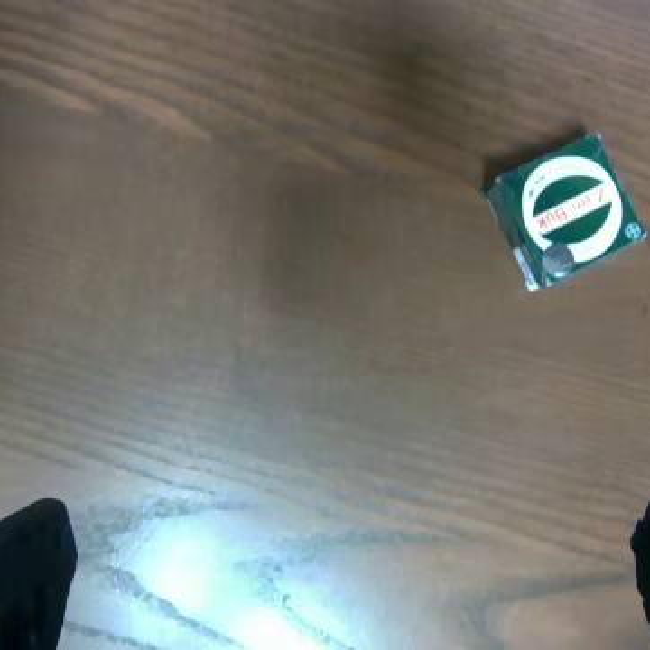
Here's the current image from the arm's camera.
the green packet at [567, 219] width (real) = 6.5 cm
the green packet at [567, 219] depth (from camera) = 30.5 cm
